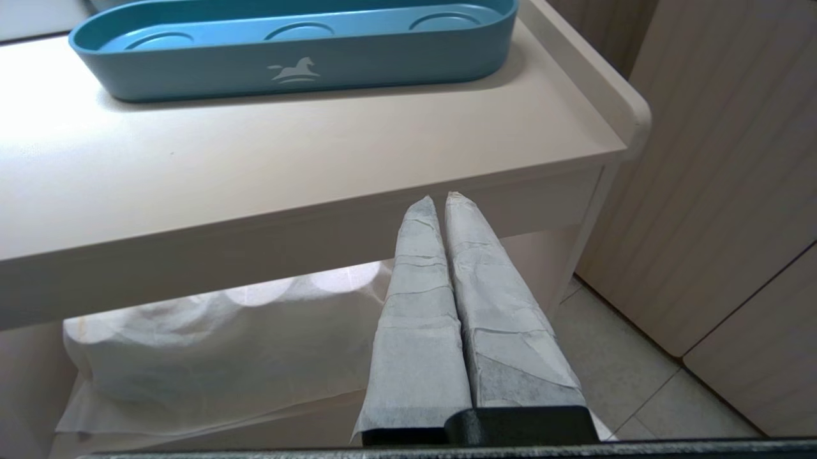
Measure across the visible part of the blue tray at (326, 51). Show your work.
Actual span: about 39.8 cm
Endpoints: (74, 51), (508, 51)
Span in the image = 508 - 74 = 434 px
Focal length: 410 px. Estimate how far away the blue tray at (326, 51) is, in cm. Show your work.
Distance from the camera = focal length * actual span / span in the image = 410 * 39.8 / 434 = 37.6 cm
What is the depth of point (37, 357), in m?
0.64
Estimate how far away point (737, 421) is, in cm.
97.8
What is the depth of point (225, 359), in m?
0.64
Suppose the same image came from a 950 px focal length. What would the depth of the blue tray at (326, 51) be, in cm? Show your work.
Distance from the camera = focal length * actual span / span in the image = 950 * 39.8 / 434 = 87.1 cm
